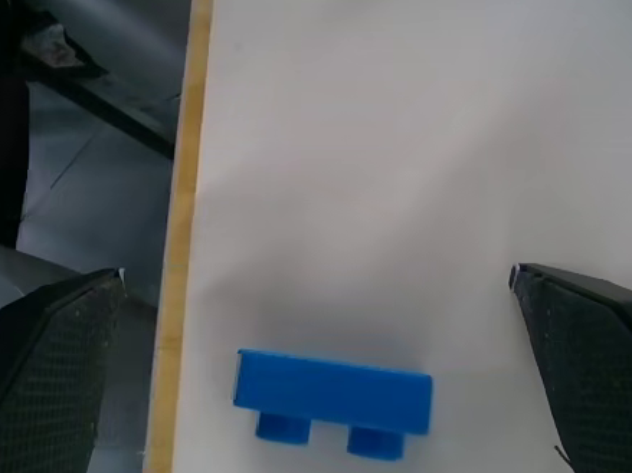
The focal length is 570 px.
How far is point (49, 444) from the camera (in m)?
0.073
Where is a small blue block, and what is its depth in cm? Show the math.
Location: (295, 390)
Edge pixels: (235, 393), (429, 420)
Size in the image = √((429 - 235)² + (420 - 393)²) = 196 px
True size ≈ 3.0 cm
Depth = focal length · true size / size in the image = 570 · 3.0 / 196 = 8.7 cm
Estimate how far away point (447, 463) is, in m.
0.096
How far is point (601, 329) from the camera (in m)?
0.076
